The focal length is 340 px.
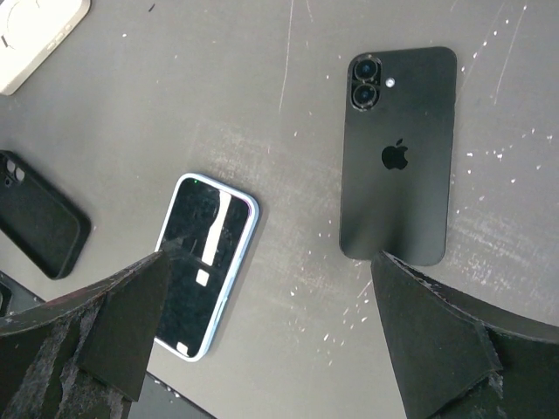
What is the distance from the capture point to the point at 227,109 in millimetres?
284

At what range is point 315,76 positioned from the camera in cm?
25.9

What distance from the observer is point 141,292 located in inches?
4.60

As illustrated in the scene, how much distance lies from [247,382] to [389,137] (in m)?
0.23

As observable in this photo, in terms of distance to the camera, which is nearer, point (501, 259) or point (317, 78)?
point (501, 259)

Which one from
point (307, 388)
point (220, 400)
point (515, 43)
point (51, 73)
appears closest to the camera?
point (515, 43)

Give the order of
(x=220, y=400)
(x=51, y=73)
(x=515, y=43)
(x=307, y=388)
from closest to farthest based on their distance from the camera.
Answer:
(x=515, y=43) → (x=307, y=388) → (x=220, y=400) → (x=51, y=73)

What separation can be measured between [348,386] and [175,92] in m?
0.28

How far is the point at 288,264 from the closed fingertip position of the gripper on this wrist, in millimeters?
123

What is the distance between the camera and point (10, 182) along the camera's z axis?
0.37m

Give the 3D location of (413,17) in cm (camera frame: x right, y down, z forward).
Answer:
(9.3, -13.5, 23.5)

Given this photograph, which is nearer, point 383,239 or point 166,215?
point 383,239

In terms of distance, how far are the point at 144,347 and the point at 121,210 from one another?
232 millimetres

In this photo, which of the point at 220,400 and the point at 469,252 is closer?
the point at 469,252

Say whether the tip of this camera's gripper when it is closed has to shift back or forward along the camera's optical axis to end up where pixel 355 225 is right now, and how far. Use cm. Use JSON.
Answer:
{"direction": "forward", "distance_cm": 9.7}

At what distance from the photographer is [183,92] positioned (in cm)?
29.7

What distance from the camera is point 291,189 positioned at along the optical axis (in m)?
0.27

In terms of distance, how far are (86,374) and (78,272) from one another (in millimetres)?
305

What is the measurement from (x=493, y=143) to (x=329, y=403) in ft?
0.73

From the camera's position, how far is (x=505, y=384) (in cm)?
6.4

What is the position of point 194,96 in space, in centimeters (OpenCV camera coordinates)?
(-7.3, -10.0, 29.4)

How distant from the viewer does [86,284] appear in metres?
0.34

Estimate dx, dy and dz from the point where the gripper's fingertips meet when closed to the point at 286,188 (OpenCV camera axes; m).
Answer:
(0.009, -0.039, 0.120)

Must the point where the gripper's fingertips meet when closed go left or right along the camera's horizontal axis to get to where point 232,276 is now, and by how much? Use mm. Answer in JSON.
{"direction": "left", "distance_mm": 34}

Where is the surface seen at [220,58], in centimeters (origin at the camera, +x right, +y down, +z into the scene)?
(-4.9, -12.9, 28.5)

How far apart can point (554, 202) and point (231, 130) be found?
231mm

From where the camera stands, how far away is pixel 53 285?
1.170ft
